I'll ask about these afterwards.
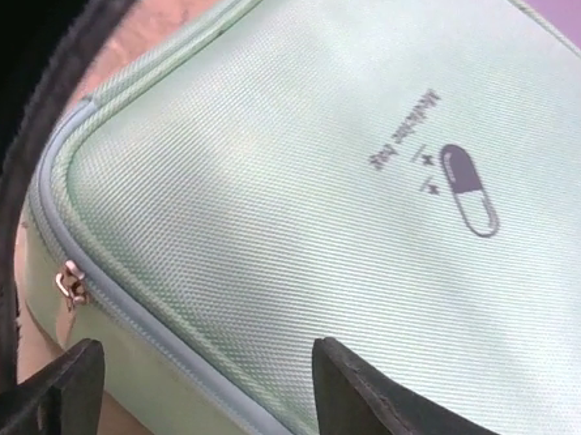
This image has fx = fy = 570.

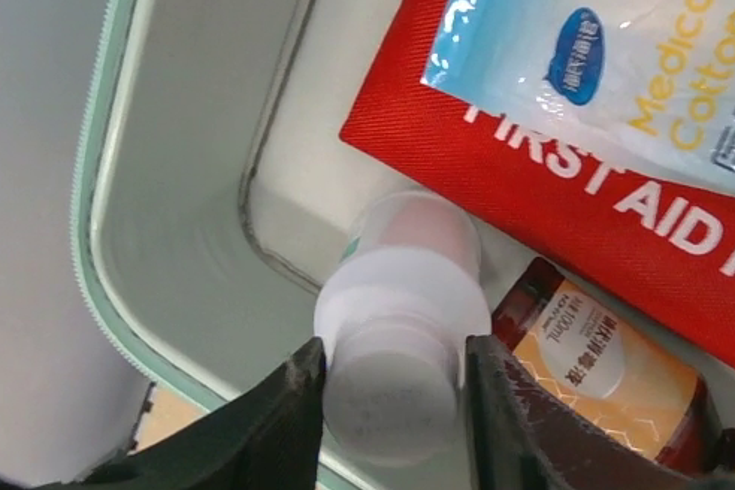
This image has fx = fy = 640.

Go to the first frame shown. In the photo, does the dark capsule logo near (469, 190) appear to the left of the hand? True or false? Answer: false
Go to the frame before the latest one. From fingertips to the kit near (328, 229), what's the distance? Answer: Around 2.8 inches to the kit near (328, 229).
